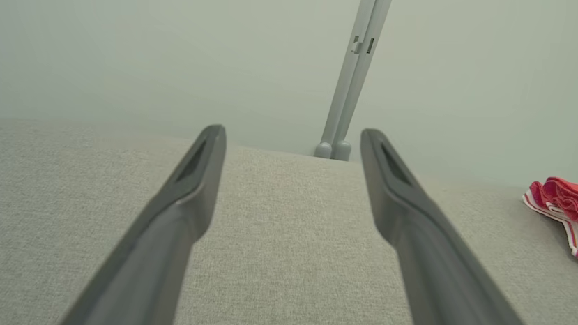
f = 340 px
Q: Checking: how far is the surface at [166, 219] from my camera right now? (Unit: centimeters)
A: Estimated at 7.2 cm.
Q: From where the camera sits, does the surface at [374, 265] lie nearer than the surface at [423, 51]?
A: Yep
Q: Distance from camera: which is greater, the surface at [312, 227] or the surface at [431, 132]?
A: Probably the surface at [431, 132].
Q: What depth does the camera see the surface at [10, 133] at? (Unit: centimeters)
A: I'd estimate 36.7 cm.
